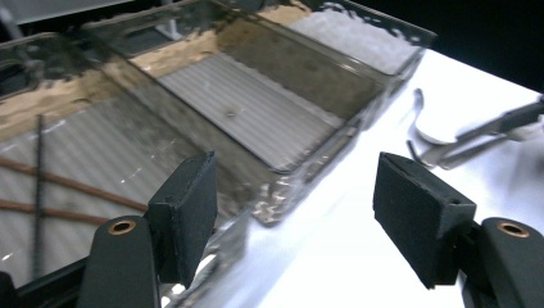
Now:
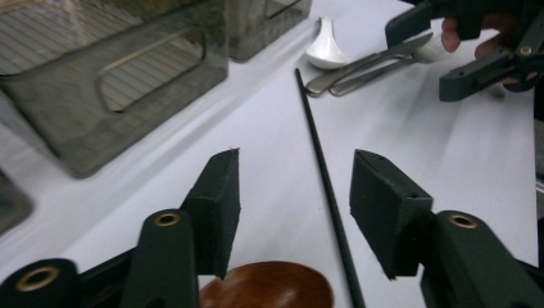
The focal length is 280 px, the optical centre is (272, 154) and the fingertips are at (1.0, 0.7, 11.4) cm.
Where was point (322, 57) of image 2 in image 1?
[430, 132]
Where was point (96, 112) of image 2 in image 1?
[300, 185]
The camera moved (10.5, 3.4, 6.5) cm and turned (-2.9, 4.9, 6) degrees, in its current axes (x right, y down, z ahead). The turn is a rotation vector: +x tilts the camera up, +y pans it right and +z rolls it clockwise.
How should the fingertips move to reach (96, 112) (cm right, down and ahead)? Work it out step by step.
Same point in image 1: (300, 185)
Lens distortion: small
Without the rotation = (300, 185) rotated by (2.9, -4.9, -6) degrees = (278, 169)
Parallax in x = 278 − 96 = 182 px
Pixels from centre = 278 − 272 = 6 px
Depth = (focal length × move right − pixels from centre × move ahead) ÷ parallax = (280 × 10.5 − 6 × 6.5) ÷ 182 = (2940 − 39) ÷ 182 = 2901 ÷ 182 = 15.9 cm
Right of the camera = (x − centre x) × depth ÷ focal length = (96 − 272) × 15.9 ÷ 280 = -10.0 cm
Down from the camera = (y − centre y) × depth ÷ focal length = (112 − 154) × 15.9 ÷ 280 = -2.4 cm
Offset = (right, down, depth) − fingertips = (-10.0, -2.4, 15.9) − (1.0, 0.7, 11.4) = (-11.0, -3.1, 4.5) cm
Between the fingers? no
